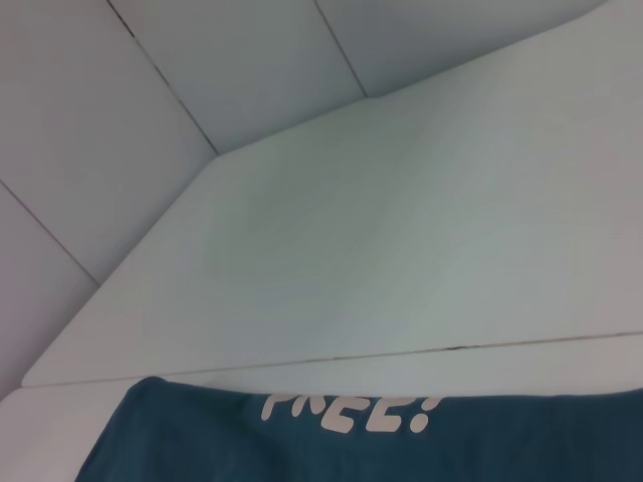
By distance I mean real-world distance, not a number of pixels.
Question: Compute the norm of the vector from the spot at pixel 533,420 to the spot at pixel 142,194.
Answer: 36.5 in.

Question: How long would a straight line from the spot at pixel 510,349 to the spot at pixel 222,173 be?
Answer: 32.7 in.

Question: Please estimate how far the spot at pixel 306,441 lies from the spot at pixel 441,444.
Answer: 4.6 in.

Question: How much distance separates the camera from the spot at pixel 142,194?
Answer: 45.2 in.

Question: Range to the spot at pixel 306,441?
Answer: 18.5 in.

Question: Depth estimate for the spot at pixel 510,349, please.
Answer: 17.0 in.

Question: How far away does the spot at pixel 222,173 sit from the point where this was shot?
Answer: 45.9 in.

